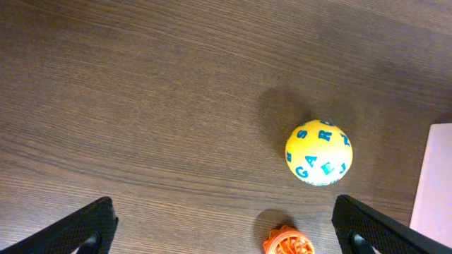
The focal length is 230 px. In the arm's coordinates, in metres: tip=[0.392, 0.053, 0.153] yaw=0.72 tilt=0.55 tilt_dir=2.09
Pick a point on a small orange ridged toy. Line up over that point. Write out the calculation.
Small orange ridged toy: at (287, 242)
Spot straight below the gripper: (208, 169)
Error right in the picture ≈ 0.084 m
Error up in the picture ≈ -0.075 m
Picture right, in the arm's axes = (cos(yaw), sin(yaw)) = (cos(0.72), sin(0.72)) = (0.752, 0.659)
Picture up, in the arm's axes = (-sin(yaw), cos(yaw)) = (-0.659, 0.752)
Move = error right · picture right + error up · picture up = 0.084 · (0.752, 0.659) + (-0.075) · (-0.659, 0.752) = (0.113, -0.001) m
New position = tip + move = (0.392, 0.053) + (0.113, -0.001) = (0.505, 0.052) m
Distance to move = √(0.113² + (-0.001)²) = 0.113 m
Lined up before moving (within 0.02 m)? 0.113 ≥ 0.02, so no
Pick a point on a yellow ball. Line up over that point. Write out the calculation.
Yellow ball: at (319, 152)
Spot straight below the gripper: (208, 169)
Error right in the picture ≈ 0.099 m
Error up in the picture ≈ 0.021 m
Picture right, in the arm's axes = (cos(yaw), sin(yaw)) = (cos(0.72), sin(0.72)) = (0.752, 0.659)
Picture up, in the arm's axes = (-sin(yaw), cos(yaw)) = (-0.659, 0.752)
Move = error right · picture right + error up · picture up = 0.099 · (0.752, 0.659) + 0.021 · (-0.659, 0.752) = (0.061, 0.081) m
New position = tip + move = (0.392, 0.053) + (0.061, 0.081) = (0.453, 0.134) m
Distance to move = √(0.061² + 0.081²) = 0.101 m
Lined up before moving (within 0.02 m)? 0.101 ≥ 0.02, so no
